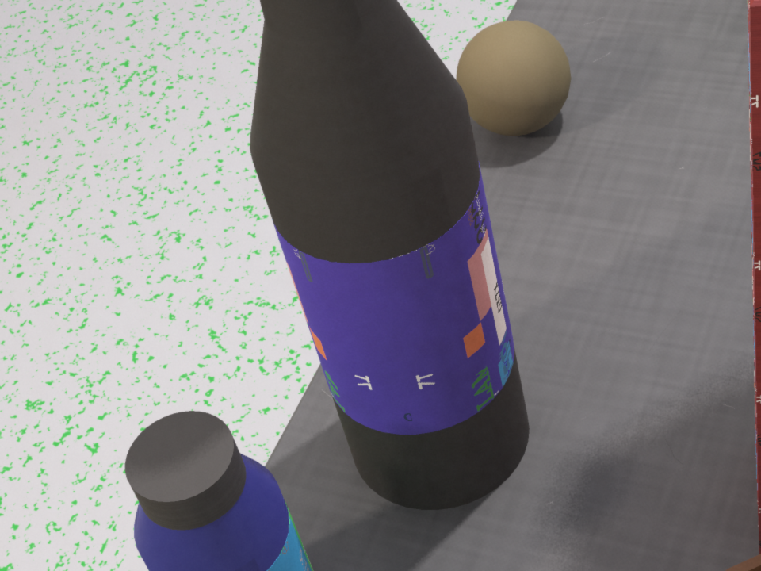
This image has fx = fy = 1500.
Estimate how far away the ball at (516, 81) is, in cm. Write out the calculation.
True size ≈ 4.4 cm
Edge pixels: (494, 23), (535, 131)
Apparent size = √((535 − 494)² + (131 − 23)²) = 116 px
Depth = focal length × true size ÷ apparent size = 1500 × 4.4 ÷ 116 = 56.9 cm
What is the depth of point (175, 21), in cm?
180.9
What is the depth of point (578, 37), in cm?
63.3
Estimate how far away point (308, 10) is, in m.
0.358
